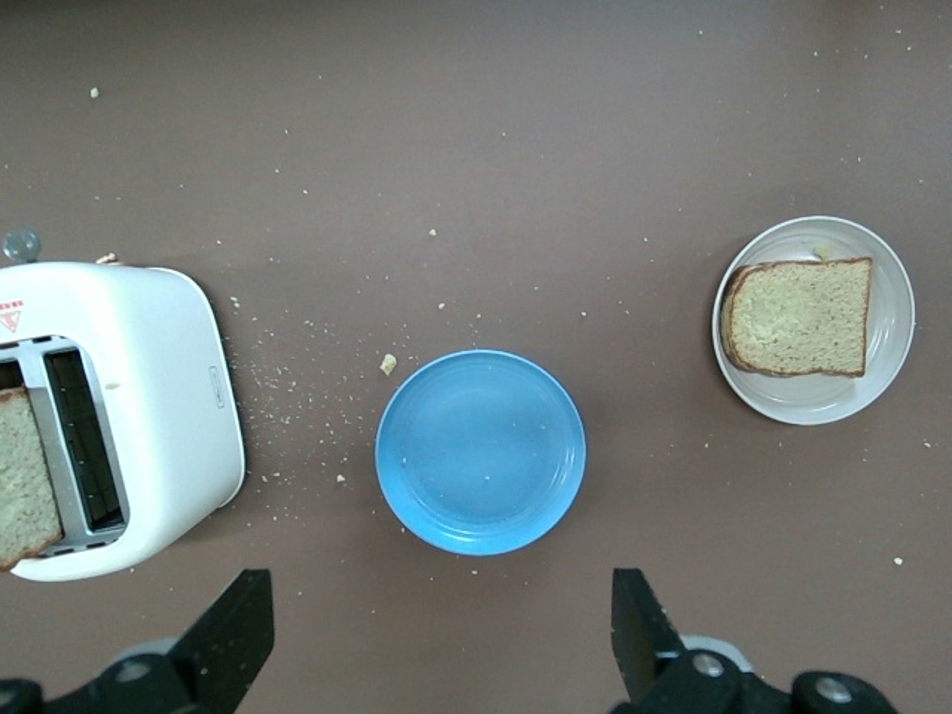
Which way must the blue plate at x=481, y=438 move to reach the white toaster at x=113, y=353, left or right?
left
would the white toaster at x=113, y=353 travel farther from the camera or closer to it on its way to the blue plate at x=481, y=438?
farther
